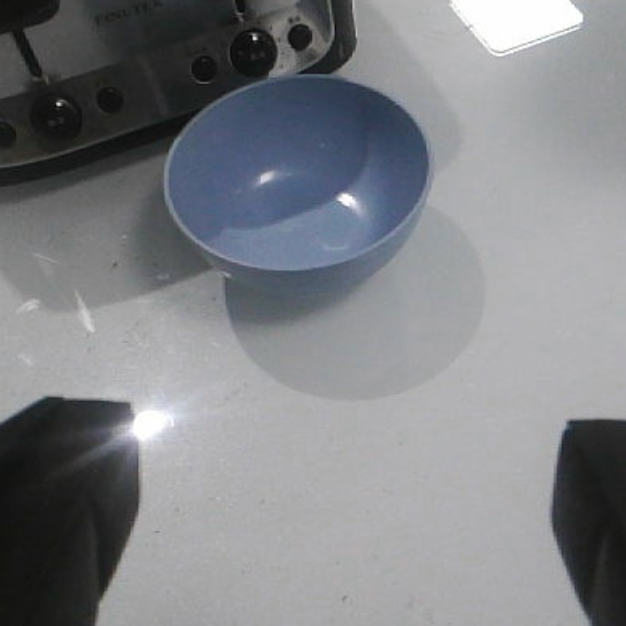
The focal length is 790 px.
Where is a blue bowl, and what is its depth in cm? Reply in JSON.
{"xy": [298, 179], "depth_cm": 45.3}
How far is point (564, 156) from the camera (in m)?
0.46
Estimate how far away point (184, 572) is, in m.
0.33
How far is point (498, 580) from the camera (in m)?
0.33
